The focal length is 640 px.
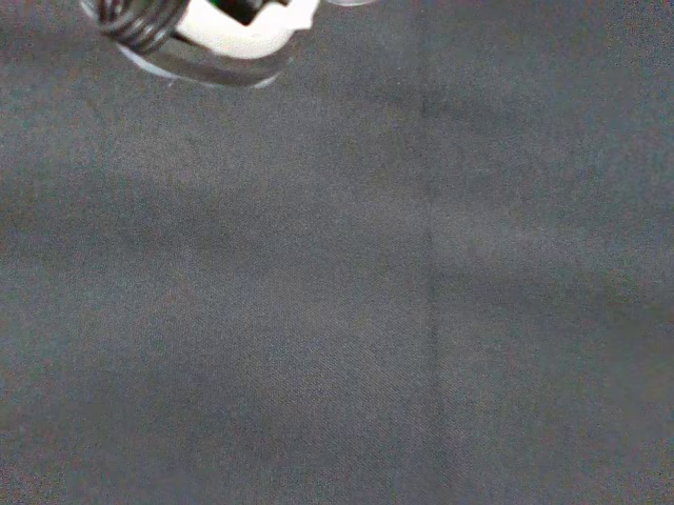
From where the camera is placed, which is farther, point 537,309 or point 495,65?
point 495,65

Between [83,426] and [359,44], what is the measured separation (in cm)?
18.5

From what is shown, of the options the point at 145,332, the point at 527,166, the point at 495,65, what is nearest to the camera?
the point at 145,332

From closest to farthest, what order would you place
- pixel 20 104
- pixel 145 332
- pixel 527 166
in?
pixel 145 332 → pixel 20 104 → pixel 527 166

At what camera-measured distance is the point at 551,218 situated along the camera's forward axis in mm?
254

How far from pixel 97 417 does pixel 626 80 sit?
26.4cm

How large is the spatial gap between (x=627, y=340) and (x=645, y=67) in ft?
0.476

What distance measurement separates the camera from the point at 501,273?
0.237 metres

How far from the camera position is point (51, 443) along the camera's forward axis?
18.1 centimetres

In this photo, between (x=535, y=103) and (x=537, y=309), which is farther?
(x=535, y=103)

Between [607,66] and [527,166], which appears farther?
[607,66]

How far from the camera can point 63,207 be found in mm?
214

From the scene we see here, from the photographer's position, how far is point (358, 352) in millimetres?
211

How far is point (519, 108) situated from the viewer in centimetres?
27.8

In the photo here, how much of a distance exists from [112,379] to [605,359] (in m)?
0.165

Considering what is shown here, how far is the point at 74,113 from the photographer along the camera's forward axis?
0.232 m

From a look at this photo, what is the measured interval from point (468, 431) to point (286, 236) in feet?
0.292

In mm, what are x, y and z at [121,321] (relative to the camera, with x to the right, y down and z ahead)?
(-68, 21, 200)

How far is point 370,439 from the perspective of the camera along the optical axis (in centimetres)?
19.9

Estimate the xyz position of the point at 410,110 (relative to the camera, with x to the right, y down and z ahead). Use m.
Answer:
(0.029, -0.059, 0.265)

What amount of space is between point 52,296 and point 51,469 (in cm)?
5.2

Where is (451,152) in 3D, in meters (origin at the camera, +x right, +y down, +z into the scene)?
(0.045, -0.041, 0.259)

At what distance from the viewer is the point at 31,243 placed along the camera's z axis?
206 millimetres
